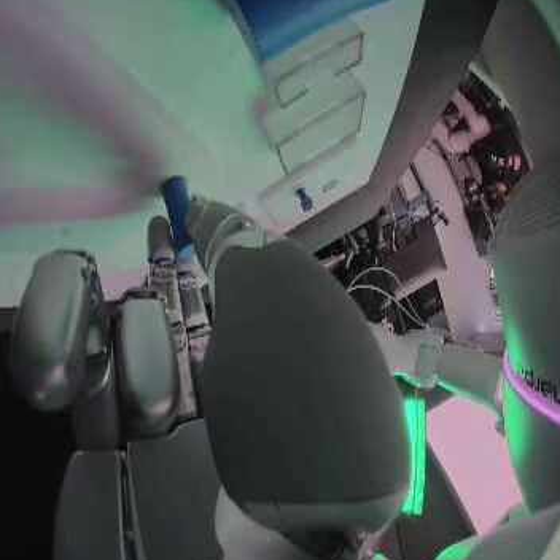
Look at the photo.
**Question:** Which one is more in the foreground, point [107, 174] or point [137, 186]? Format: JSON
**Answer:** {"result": "point [107, 174]"}

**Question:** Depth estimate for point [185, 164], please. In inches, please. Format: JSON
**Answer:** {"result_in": 4.5}

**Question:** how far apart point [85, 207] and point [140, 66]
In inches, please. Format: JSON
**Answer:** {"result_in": 3.0}

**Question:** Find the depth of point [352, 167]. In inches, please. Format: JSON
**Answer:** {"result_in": 10.1}

